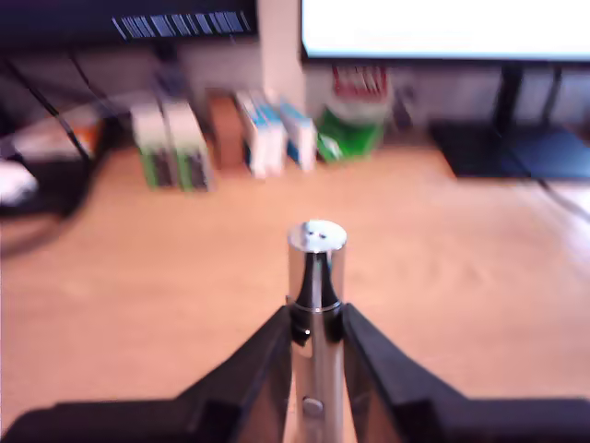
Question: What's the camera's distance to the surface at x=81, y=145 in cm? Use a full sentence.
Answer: The estimated depth of the surface at x=81, y=145 from the camera is 47.0 cm.

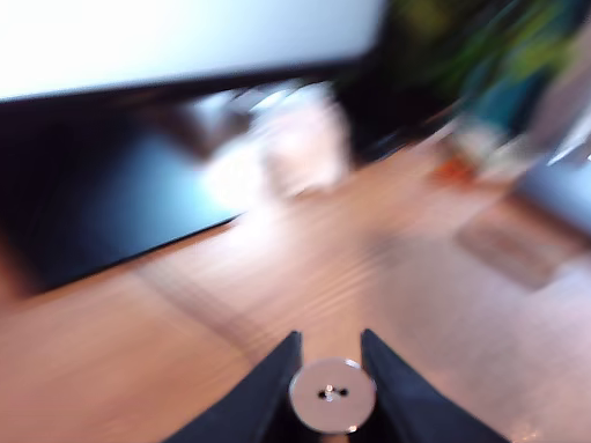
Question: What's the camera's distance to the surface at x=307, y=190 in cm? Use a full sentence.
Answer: The estimated depth of the surface at x=307, y=190 from the camera is 48.7 cm.

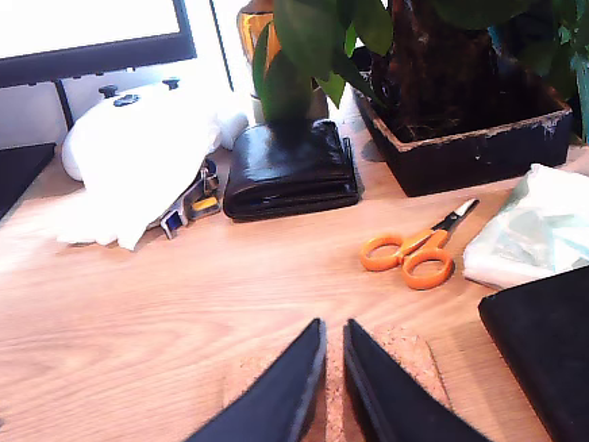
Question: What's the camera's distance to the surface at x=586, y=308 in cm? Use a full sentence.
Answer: The estimated depth of the surface at x=586, y=308 from the camera is 27.8 cm.

